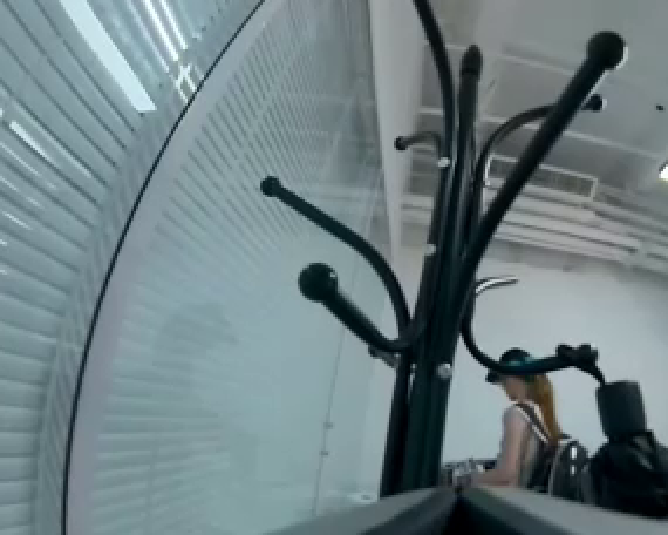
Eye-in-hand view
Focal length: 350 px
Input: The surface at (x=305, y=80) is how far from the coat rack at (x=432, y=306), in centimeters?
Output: 76.4 cm.
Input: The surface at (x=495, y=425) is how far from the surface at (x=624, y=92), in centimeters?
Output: 276.5 cm.
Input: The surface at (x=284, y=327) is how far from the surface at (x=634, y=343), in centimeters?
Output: 327.5 cm.
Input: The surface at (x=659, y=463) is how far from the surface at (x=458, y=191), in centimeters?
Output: 29.7 cm.
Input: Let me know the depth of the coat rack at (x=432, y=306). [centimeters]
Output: 28.1 cm.
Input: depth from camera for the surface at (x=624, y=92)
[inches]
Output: 74.9 in.
